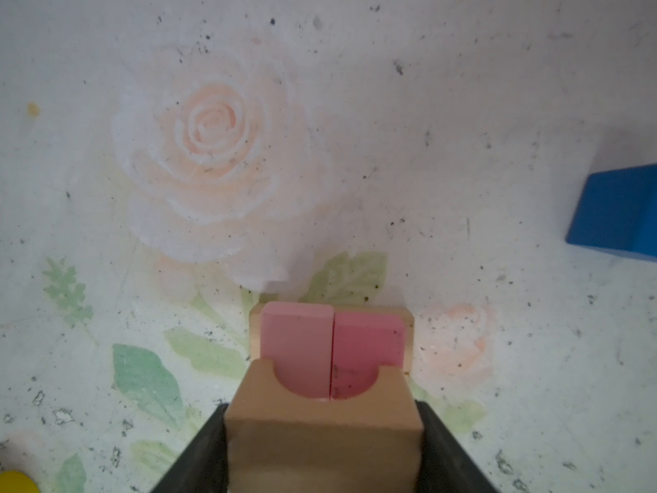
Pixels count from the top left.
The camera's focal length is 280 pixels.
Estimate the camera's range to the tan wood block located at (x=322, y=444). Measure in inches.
around 2.8 in
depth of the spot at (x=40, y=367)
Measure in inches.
around 5.7 in
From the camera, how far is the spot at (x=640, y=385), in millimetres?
around 137 mm
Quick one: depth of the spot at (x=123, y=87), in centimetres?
around 12.9 cm
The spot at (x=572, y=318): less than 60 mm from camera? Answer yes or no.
no
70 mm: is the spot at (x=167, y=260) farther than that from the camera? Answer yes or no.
yes
